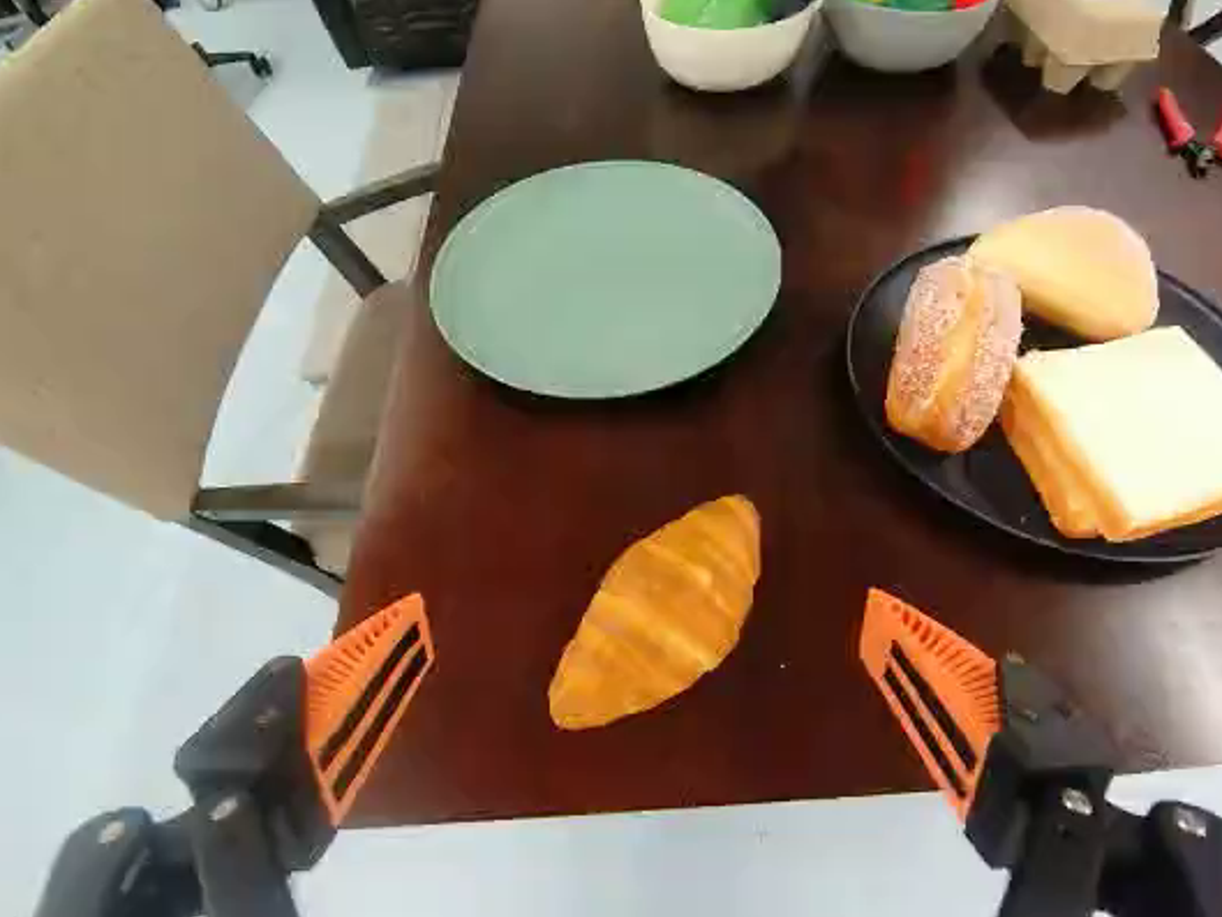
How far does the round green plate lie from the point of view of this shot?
41.3 centimeters
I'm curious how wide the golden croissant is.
6.7 centimeters
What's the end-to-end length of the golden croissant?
11.6 centimeters
